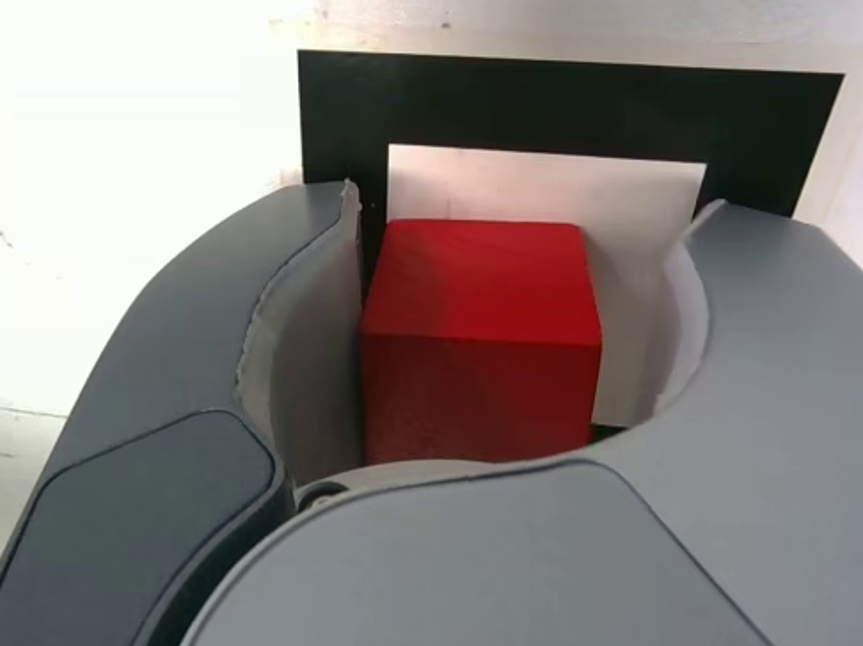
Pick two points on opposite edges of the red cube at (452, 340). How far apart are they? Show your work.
Actual span ≈ 3.9 cm
Edges: (361, 342), (599, 338)
Span in pixels = sqrt((599 - 361)^2 + (342 - 338)^2) = 238 px
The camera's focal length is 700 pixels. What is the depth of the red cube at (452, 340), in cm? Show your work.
Distance = focal length * actual span / span in pixels = 700 * 3.9 / 238 = 11.5 cm
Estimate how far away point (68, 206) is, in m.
0.163
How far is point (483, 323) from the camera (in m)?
0.118
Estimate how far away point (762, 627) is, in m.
0.050
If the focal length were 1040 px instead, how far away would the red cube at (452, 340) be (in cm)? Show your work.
Distance = focal length * actual span / span in pixels = 1040 * 3.9 / 238 = 17.0 cm
